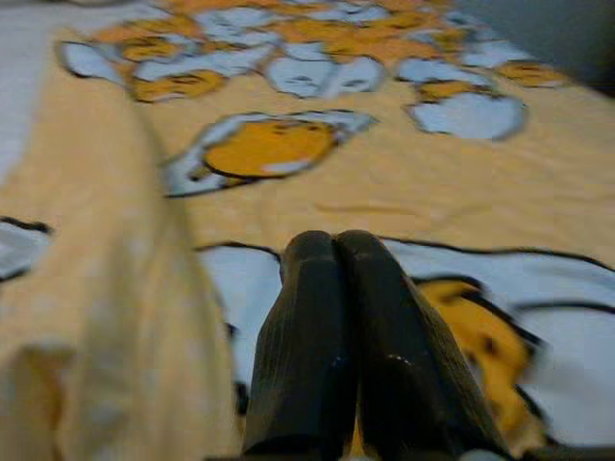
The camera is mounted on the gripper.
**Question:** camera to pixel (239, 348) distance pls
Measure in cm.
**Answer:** 23.2 centimetres.

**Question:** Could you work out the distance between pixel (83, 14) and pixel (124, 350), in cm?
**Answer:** 105.6 centimetres.

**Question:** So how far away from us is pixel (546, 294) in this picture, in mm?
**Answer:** 254 millimetres.

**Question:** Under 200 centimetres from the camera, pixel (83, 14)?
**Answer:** Yes.

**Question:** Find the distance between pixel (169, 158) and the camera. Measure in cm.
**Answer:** 38.9 centimetres.

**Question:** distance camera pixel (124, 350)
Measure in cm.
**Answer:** 20.1 centimetres.

